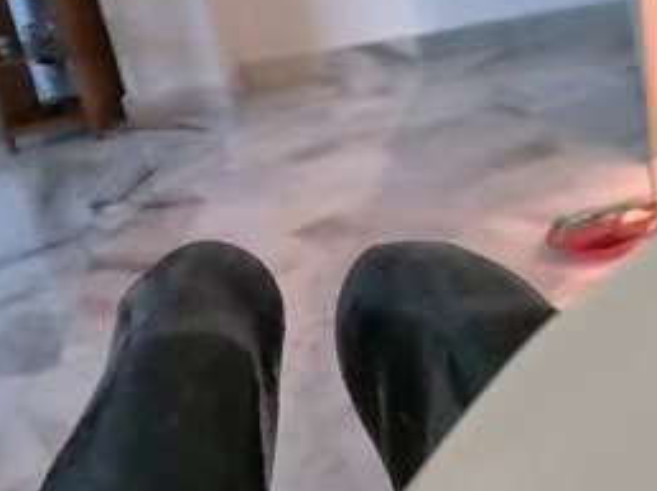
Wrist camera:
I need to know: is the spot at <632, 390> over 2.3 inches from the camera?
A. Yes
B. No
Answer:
A
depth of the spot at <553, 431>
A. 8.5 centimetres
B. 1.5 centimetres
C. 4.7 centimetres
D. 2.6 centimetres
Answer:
A
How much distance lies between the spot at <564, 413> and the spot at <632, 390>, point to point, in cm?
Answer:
0.6 centimetres.
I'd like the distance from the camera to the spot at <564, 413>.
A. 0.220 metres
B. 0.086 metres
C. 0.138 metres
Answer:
B
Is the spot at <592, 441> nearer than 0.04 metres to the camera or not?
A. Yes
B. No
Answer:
B
